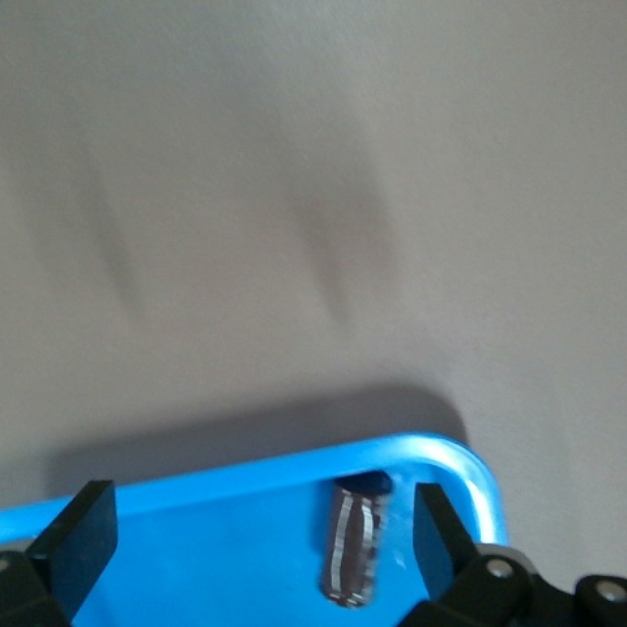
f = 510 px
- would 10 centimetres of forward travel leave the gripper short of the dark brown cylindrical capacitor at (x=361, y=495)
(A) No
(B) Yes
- (A)
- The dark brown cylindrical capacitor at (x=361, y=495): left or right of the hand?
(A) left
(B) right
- (B)
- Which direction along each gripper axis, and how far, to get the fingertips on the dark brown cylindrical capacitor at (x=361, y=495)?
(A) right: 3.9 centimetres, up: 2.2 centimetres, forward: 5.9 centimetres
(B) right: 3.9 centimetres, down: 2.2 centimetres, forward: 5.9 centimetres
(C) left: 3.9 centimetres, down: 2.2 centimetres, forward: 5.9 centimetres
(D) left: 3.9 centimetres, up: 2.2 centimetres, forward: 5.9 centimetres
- (B)
